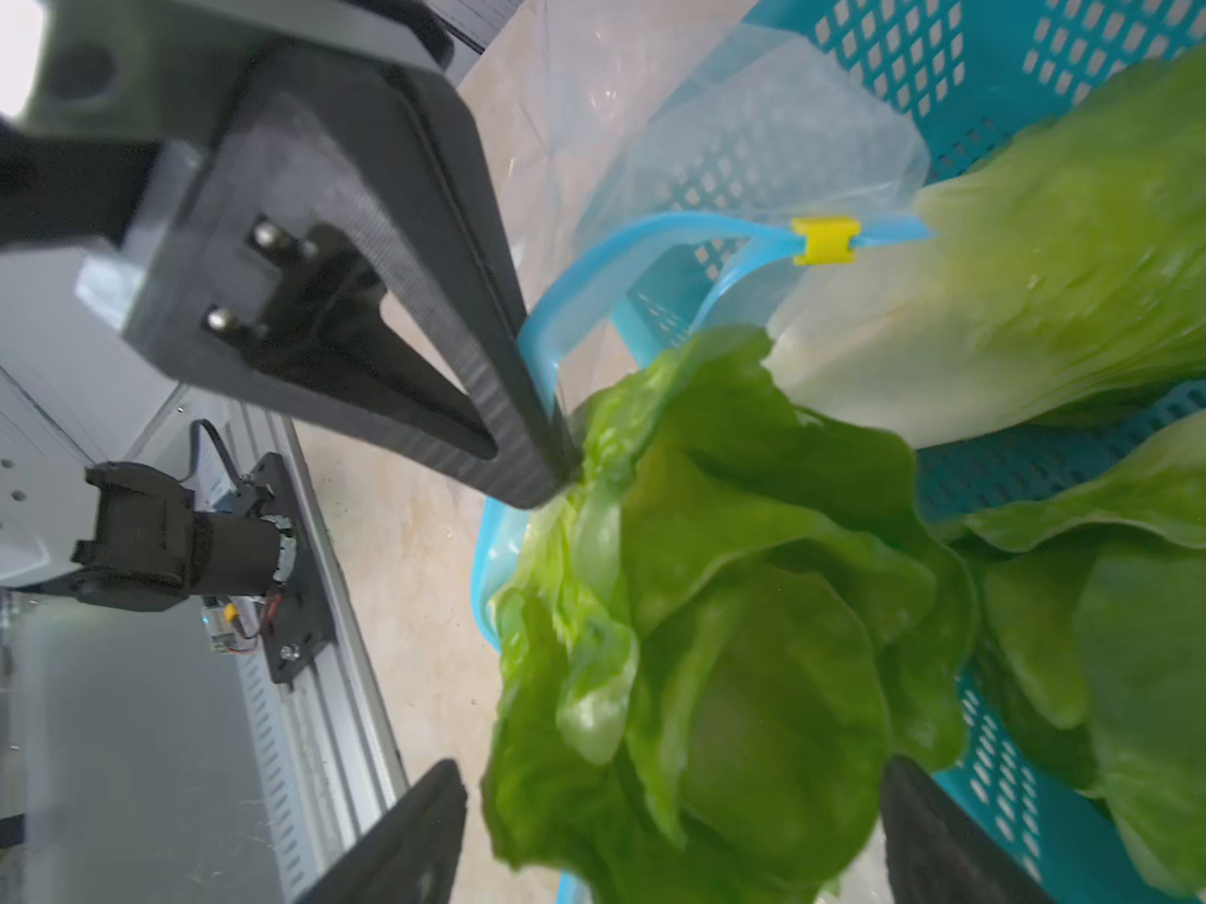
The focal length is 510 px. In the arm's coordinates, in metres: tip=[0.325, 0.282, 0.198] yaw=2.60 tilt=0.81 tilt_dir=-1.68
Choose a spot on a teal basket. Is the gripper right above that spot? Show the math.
Teal basket: at (981, 67)
Where the gripper would land: (824, 675)
Error right in the image ≈ 0.099 m
Error up in the image ≈ 0.274 m
Image right, in the arm's axes = (cos(yaw), sin(yaw)) = (cos(2.60), sin(2.60)) = (-0.857, 0.516)
Image up, in the arm's axes = (-sin(yaw), cos(yaw)) = (-0.516, -0.857)
Move = error right × image right + error up × image up = 0.099 × (-0.857, 0.516) + 0.274 × (-0.516, -0.857) = (-0.226, -0.184) m
New position = tip + move = (0.325, 0.282) + (-0.226, -0.184) = (0.099, 0.098) m
Length of the move = √((-0.226)² + (-0.184)²) = 0.291 m
Lined up (within 0.02 m)? 0.291 ≥ 0.02, so no
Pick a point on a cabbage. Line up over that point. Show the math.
Cabbage: at (1106, 277)
Where the gripper would land: (824, 675)
Error right in the image ≈ 0.107 m
Error up in the image ≈ 0.121 m
Image right, in the arm's axes = (cos(yaw), sin(yaw)) = (cos(2.60), sin(2.60)) = (-0.857, 0.516)
Image up, in the arm's axes = (-sin(yaw), cos(yaw)) = (-0.516, -0.857)
Move = error right × image right + error up × image up = 0.107 × (-0.857, 0.516) + 0.121 × (-0.516, -0.857) = (-0.154, -0.048) m
New position = tip + move = (0.325, 0.282) + (-0.154, -0.048) = (0.171, 0.234) m
Length of the move = √((-0.154)² + (-0.048)²) = 0.161 m
Already lined up (within 0.02 m)? 0.161 ≥ 0.02, so no
